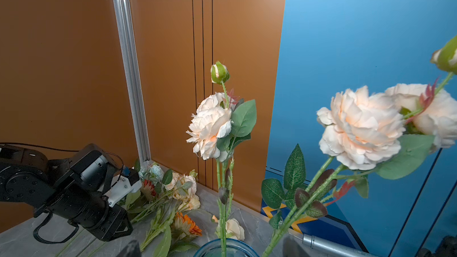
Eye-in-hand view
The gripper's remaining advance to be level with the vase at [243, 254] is 11 cm.
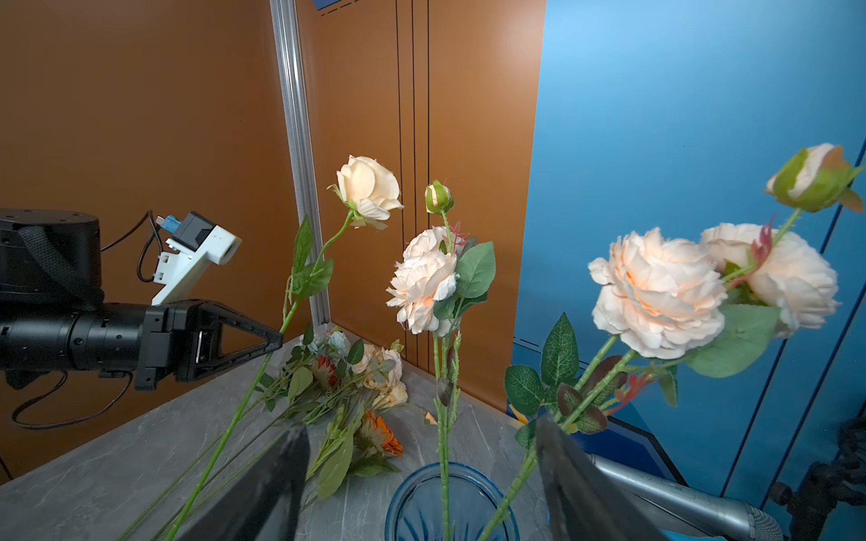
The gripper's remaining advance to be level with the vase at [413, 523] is 7 cm.
